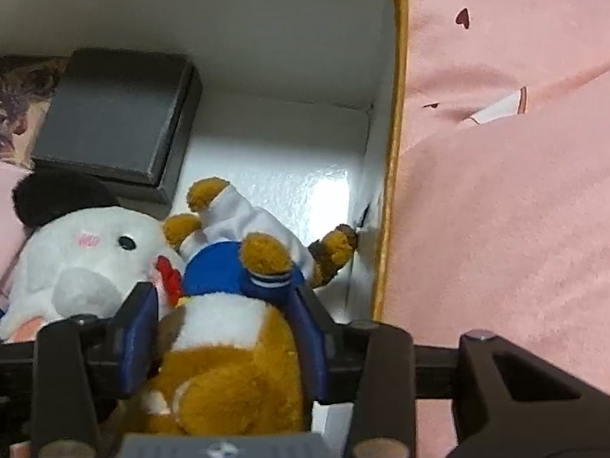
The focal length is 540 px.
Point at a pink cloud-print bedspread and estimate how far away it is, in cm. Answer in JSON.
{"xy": [600, 177], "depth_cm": 17.4}
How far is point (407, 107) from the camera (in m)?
0.297
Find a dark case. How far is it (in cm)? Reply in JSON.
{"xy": [121, 113], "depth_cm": 26.6}
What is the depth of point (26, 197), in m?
0.198
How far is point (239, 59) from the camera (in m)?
0.272
